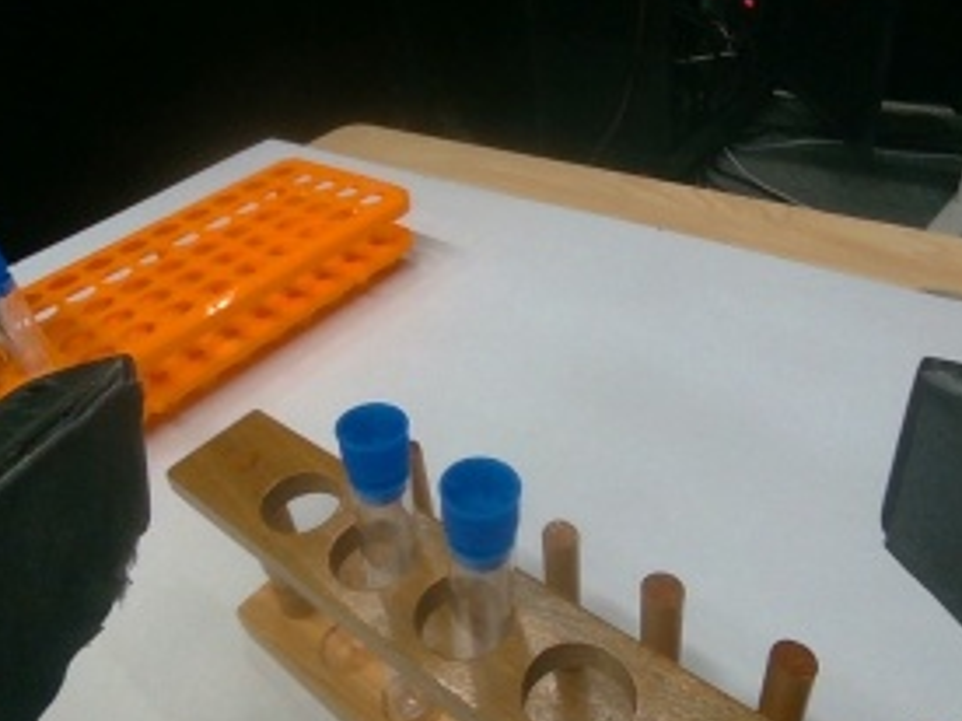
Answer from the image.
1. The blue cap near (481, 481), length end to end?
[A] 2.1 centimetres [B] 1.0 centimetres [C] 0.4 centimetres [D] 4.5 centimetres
A
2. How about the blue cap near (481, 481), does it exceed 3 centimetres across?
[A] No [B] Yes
A
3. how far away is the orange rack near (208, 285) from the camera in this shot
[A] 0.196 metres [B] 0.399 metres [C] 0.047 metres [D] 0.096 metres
B
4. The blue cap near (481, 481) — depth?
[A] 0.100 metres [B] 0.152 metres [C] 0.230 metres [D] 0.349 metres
B
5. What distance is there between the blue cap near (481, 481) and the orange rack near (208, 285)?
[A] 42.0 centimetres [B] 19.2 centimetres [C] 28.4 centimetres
C
